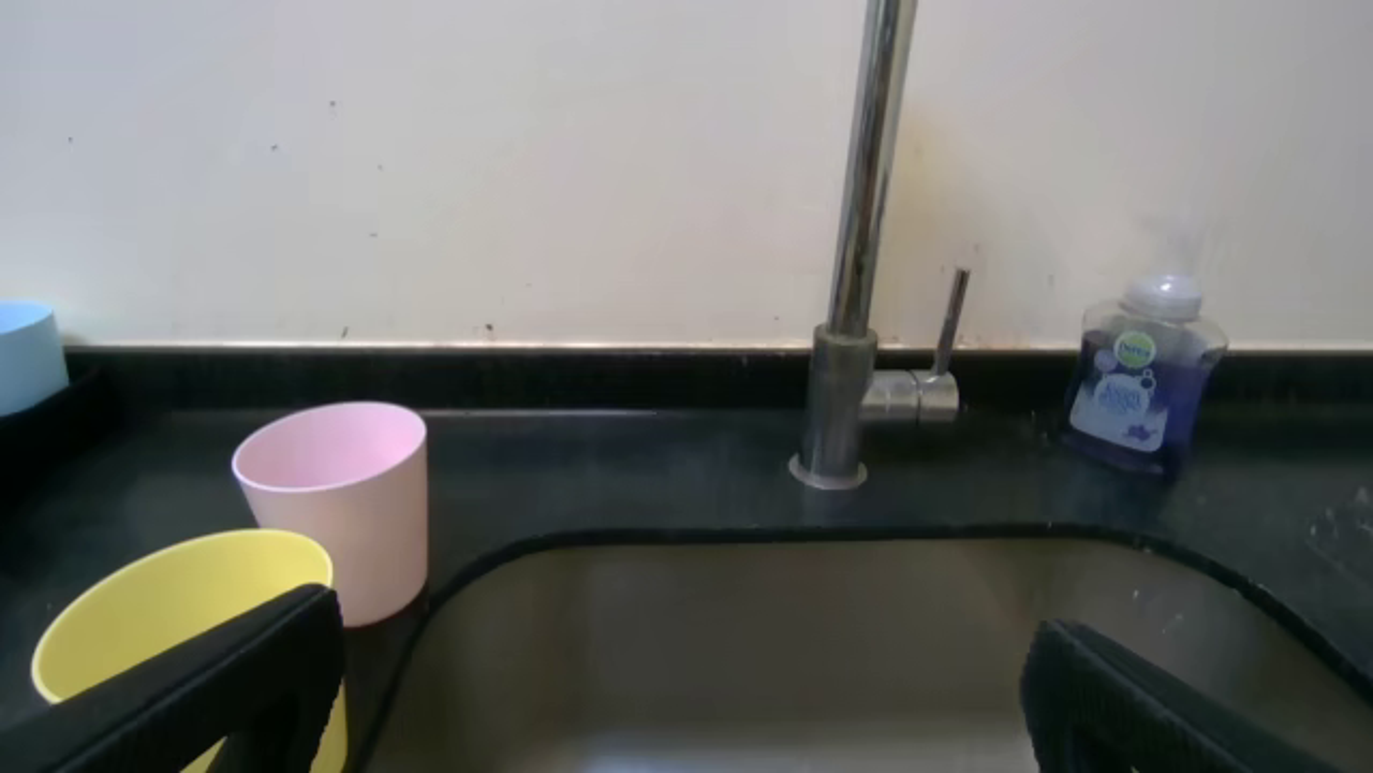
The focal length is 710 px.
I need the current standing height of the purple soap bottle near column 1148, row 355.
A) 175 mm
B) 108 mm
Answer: B
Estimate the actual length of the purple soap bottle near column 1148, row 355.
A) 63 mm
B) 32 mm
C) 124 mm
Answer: C
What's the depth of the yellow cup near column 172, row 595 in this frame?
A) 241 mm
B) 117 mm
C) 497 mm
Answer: A
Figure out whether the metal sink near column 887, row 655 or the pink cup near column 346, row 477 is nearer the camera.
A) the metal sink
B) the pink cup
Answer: B
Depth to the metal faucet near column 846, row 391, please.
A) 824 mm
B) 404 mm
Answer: B
